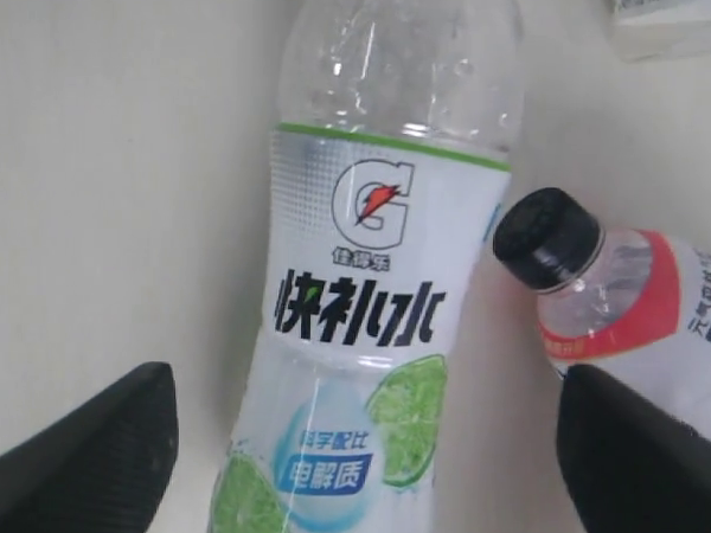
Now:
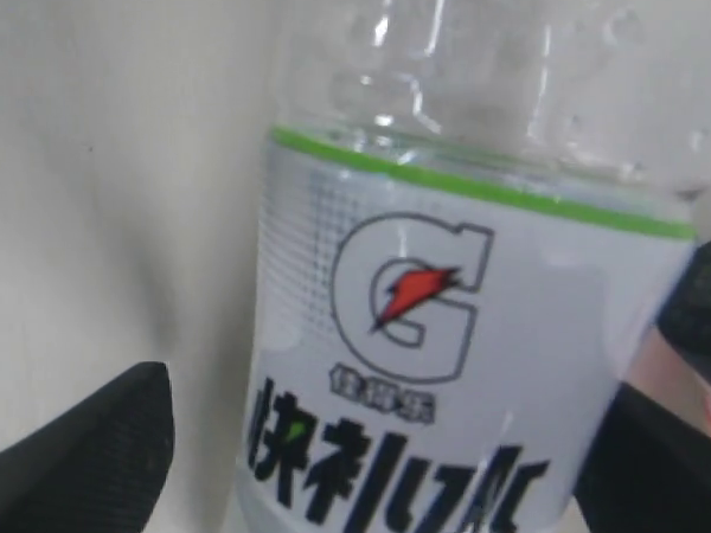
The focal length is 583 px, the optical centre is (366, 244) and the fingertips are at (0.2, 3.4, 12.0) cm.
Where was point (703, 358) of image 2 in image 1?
[515, 262]
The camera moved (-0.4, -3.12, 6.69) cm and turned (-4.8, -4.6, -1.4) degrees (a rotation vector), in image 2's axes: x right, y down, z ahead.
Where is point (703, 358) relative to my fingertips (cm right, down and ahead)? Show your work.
In image 1: (515, 262)
Lens distortion: small
With the camera's turn undone = (515, 262) rotated by (4.8, 4.6, 1.4) degrees = (566, 217)
Shift in y = 217 − 358 = -141 px
Pixels from centre = 217 − 244 = -27 px
Depth = (focal length × move down − pixels from centre × move ahead) / shift = (583 × (-3.12) − (-27) × 6.69) / (-141) = (-1818.96 − (-180.63)) / (-141) = -1638.33 / (-141) = 11.6 cm
Right of the camera = (x − centre x) × depth / focal length = (703 − 366) × 11.6 / 583 = 6.7 cm
Down from the camera = (y − centre y) × depth / focal length = (358 − 244) × 11.6 / 583 = 2.3 cm
Offset = (right, down, depth) − fingertips = (6.7, 2.3, 11.6) − (0.2, 3.4, 12.0) = (6.5, -1.1, -0.4) cm
Between the fingers? no
